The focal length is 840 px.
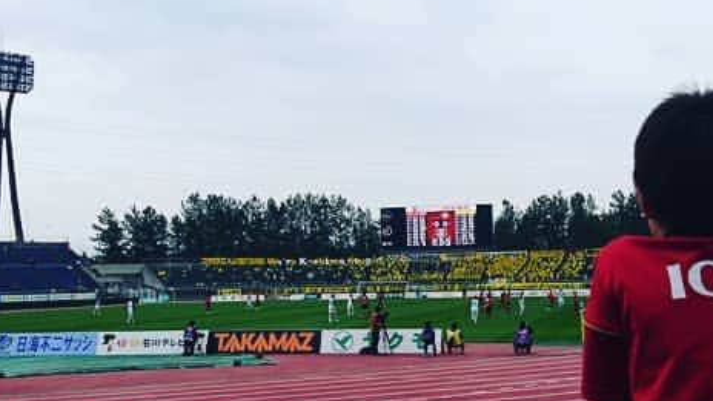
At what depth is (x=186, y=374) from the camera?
27.3 meters

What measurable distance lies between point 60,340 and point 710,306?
36.0 metres

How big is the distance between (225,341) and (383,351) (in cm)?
644

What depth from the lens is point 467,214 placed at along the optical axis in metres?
66.9

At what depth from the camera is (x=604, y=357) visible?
5.67 feet

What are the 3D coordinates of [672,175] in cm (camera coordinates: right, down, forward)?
(69, -5, 185)

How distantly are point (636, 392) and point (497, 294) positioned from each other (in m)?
69.5

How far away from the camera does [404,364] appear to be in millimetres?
28193

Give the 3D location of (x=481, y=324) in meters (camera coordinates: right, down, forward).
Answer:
(6.38, 6.42, 42.36)

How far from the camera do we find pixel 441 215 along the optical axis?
66790 millimetres

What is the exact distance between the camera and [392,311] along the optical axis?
5385cm

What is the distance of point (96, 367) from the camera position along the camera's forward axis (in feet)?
95.8

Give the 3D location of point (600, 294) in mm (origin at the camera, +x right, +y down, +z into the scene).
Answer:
(505, 198, 1729)

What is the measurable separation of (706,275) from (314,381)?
76.6ft

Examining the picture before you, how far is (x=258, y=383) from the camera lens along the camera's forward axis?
958 inches

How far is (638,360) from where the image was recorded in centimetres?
166
